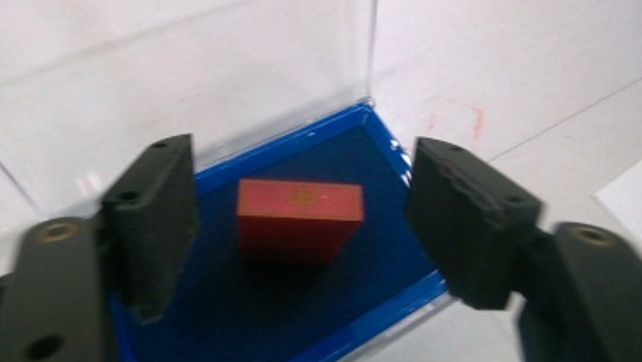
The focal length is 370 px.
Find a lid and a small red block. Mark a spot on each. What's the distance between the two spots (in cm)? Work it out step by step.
Lid: pixel (162, 87), depth ≈ 18.1 cm
Small red block: pixel (300, 219), depth ≈ 9.8 cm
Offset across the image ≈ 8.6 cm
Depth offset = 18.1 - 9.8 = 8.3 cm
Distance = √(offset across the image² + depth offset²) = √(8.6² + 8.3²) = 12.0 cm
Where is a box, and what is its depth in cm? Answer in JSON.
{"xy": [257, 335], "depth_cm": 12.2}
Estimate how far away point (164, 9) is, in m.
0.203
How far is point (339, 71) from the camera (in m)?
0.192
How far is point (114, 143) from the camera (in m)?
0.166
